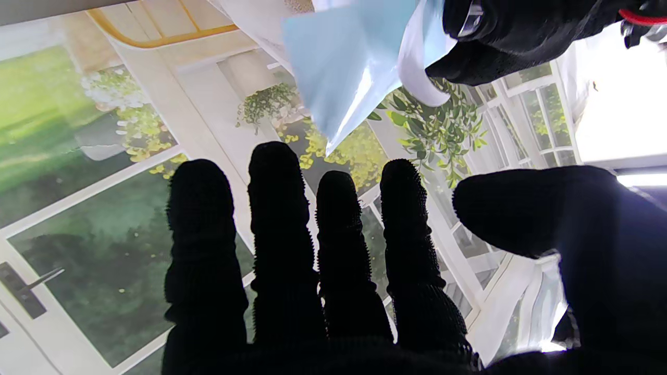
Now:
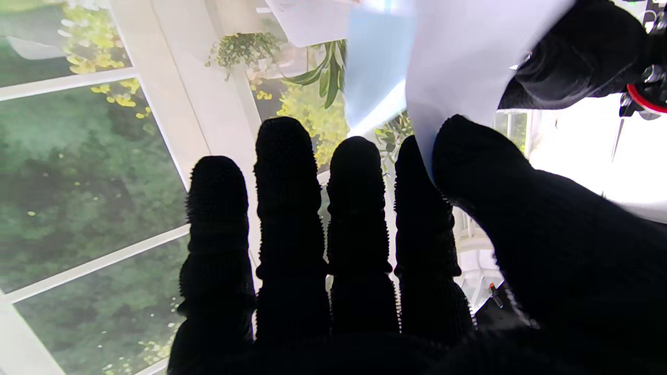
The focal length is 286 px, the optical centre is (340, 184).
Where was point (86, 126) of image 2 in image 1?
[151, 204]
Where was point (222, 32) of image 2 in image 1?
[244, 94]
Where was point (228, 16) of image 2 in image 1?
[245, 80]
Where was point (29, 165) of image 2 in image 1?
[113, 249]
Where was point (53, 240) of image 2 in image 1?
[142, 311]
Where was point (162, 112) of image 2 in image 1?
hidden
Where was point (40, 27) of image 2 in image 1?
[103, 133]
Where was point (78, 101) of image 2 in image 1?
[141, 184]
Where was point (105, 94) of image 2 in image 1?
[161, 173]
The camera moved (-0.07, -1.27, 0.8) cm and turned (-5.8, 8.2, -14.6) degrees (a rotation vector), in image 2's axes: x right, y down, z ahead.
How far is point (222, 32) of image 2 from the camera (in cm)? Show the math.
Same point in image 1: (244, 94)
Lens distortion: small
Without the rotation = (244, 94) rotated by (5.8, -8.2, 14.6) degrees = (224, 26)
Shift in y = 26 - 32 = -6 px, too small to triangulate
Estimated depth: about 40.2 cm
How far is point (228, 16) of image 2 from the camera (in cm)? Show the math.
Same point in image 1: (245, 80)
Lens distortion: small
Without the rotation = (245, 80) rotated by (5.8, -8.2, 14.6) degrees = (229, 10)
Shift in y = 10 - 16 = -6 px, too small to triangulate
Estimated depth: about 40.5 cm
